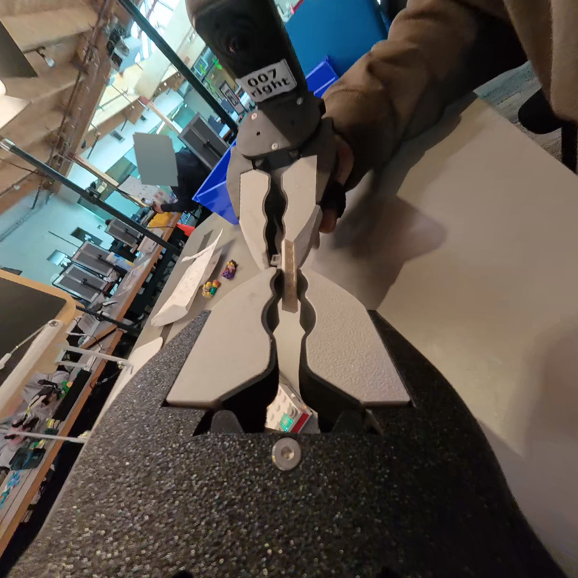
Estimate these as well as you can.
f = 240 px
Next: the blue bin at 215,197 or the long tan brick plate at 289,283, which is closer to the camera?
A: the long tan brick plate
B: the blue bin
A: the long tan brick plate
Based on this photo, what's the distance between the blue bin at 215,197 and the long tan brick plate at 289,283?
A: 131.5 cm
B: 40.6 cm
C: 236.7 cm
D: 73.0 cm
B: 40.6 cm
Give me the depth of pixel 159,11.
A: 462.5 cm
B: 981.9 cm
A: 462.5 cm
Pixel 9,49 — depth?
A: 51.5 cm
B: 98.5 cm
A: 51.5 cm
For pixel 158,199 and pixel 91,522, which is farther from the camera?
A: pixel 91,522
B: pixel 158,199
B: pixel 158,199
For the log: distance between pixel 91,522 and pixel 9,49?
A: 195.8 cm
B: 418.1 cm
C: 91.7 cm
C: 91.7 cm
Out of pixel 10,156 and pixel 237,315, which is closer in?
A: pixel 10,156
B: pixel 237,315
B: pixel 237,315
Depth estimate for pixel 227,380, please.
A: 10.9 cm
B: 6.8 cm
B: 6.8 cm
